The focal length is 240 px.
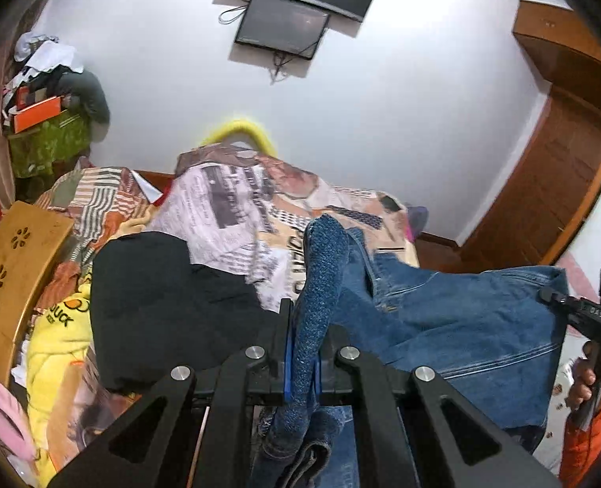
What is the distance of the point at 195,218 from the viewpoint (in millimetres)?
450

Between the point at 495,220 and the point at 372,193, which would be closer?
the point at 372,193

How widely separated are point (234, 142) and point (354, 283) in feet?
4.097

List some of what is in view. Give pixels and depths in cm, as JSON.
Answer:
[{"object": "black garment", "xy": [161, 306], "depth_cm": 30.2}]

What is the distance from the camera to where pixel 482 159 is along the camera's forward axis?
1.453 metres

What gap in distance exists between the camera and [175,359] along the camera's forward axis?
24.4 centimetres

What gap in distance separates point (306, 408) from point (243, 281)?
1.194ft

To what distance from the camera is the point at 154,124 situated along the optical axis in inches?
41.76

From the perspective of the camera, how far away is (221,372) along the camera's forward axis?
66mm

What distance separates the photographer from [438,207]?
1.755 m

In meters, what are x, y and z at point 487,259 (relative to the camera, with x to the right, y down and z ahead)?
(1.622, 0.135, 1.646)

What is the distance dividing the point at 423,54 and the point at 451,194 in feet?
3.706

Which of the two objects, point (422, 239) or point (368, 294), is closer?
point (368, 294)

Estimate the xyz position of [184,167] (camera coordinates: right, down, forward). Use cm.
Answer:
(-28.2, -18.5, 52.1)

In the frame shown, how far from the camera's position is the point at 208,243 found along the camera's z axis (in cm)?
44.6

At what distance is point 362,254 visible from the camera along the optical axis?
18.3 centimetres

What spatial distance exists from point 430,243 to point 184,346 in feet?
7.068

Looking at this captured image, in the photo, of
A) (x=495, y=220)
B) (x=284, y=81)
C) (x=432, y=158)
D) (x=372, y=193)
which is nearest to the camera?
(x=372, y=193)
